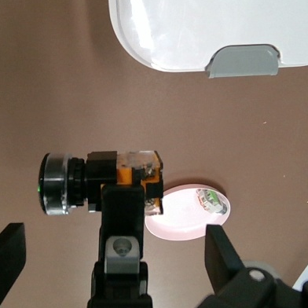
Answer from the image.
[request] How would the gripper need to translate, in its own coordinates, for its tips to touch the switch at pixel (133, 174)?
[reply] Seen from the gripper's frame, the fingertips reach the switch at pixel (133, 174) by moving 1.0 cm to the right, 2.3 cm up and 5.7 cm forward.
